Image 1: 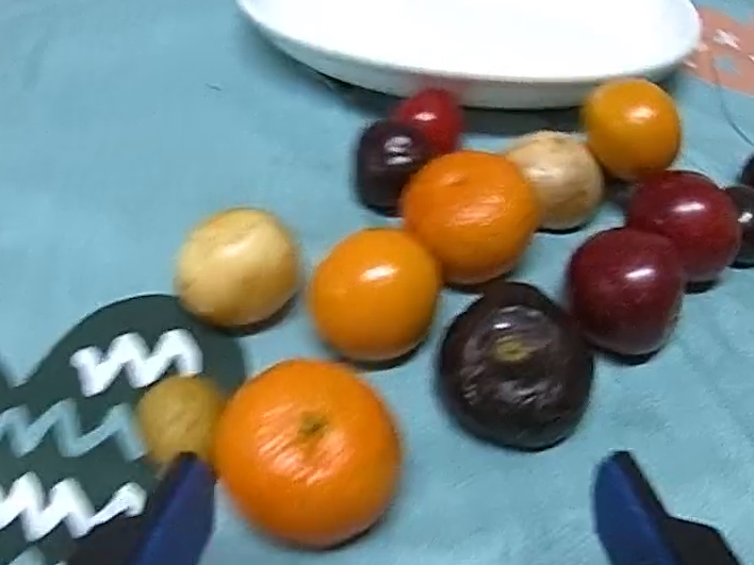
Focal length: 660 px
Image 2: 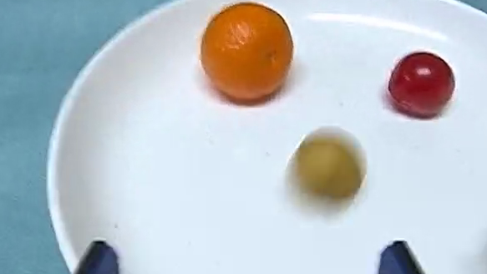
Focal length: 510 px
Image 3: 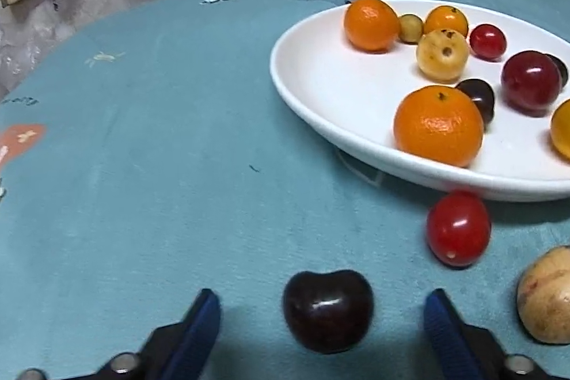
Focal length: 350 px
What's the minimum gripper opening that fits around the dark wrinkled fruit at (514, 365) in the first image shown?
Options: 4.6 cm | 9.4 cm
4.6 cm
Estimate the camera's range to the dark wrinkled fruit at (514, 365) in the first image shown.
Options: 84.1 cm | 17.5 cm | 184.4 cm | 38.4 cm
17.5 cm
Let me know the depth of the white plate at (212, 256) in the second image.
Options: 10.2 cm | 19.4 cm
19.4 cm
